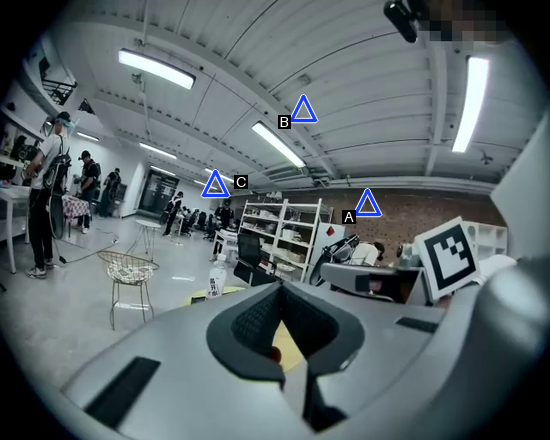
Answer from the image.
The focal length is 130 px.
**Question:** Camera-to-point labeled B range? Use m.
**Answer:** 1.53 m

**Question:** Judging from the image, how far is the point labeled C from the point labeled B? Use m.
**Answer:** 4.53 m

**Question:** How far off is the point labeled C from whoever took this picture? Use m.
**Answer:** 4.96 m

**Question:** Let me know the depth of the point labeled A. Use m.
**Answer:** 2.48 m

